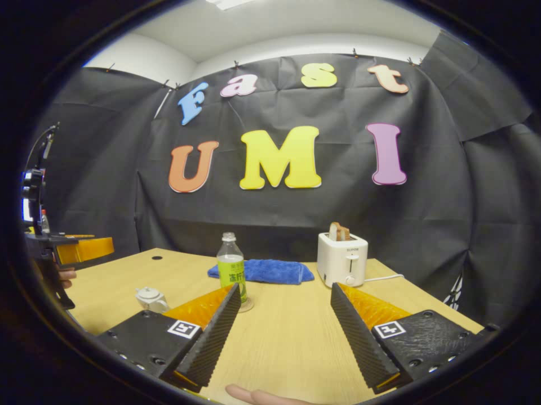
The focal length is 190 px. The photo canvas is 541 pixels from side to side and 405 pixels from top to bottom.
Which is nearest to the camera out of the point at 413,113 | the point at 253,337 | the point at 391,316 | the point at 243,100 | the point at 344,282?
the point at 391,316

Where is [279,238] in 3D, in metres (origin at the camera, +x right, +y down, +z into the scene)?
(0.035, 0.171, 0.739)

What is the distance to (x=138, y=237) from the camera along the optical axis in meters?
0.970

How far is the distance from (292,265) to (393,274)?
14.68 inches

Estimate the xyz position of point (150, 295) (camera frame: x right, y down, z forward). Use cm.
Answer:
(-26.1, 21.5, 27.1)

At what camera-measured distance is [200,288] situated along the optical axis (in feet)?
1.535

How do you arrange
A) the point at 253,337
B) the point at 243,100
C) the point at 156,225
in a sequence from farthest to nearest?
1. the point at 156,225
2. the point at 243,100
3. the point at 253,337

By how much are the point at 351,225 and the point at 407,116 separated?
0.635 m

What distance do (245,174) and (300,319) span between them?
0.683 metres

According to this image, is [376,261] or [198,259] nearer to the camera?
[376,261]

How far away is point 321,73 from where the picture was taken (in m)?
0.768

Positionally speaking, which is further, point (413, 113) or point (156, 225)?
point (156, 225)

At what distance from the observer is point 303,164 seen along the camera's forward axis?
72.7 cm

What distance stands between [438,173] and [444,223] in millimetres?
237

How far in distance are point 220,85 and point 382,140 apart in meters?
1.098

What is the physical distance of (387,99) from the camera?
2.015 feet

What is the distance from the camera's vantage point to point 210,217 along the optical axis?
0.840 metres

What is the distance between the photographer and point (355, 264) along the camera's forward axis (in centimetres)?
43.2

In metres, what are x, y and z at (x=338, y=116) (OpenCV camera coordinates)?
(0.302, -0.452, 0.704)

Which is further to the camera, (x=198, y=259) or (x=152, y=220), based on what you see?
(x=152, y=220)

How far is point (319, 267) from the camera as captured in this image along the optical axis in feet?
1.928

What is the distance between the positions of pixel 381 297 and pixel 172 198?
108.3cm

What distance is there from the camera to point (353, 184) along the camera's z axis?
0.641m
